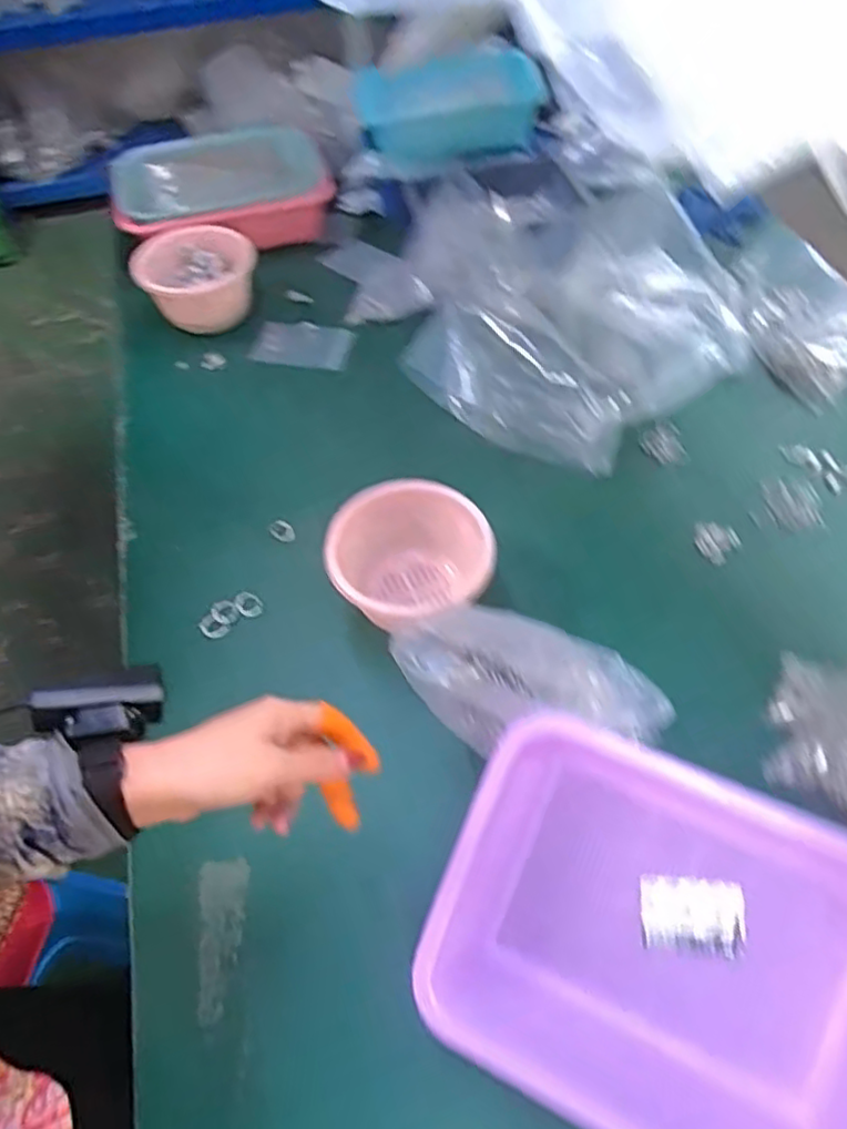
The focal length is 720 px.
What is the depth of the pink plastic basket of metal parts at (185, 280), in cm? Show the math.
Endpoints: (128, 262), (257, 262)
Actual size ≈ 17.2 cm
Size in pixels = 257 − 128 = 129 px
Distance = focal length × actual size ÷ size in pixels = 720 × 17.2 ÷ 129 = 96.0 cm
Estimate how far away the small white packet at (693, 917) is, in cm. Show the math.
Endpoints: (639, 917), (746, 917)
Actual size ≈ 7.6 cm
Size in pixels = 746 − 639 = 107 px
Distance = focal length × actual size ÷ size in pixels = 720 × 7.6 ÷ 107 = 51.1 cm
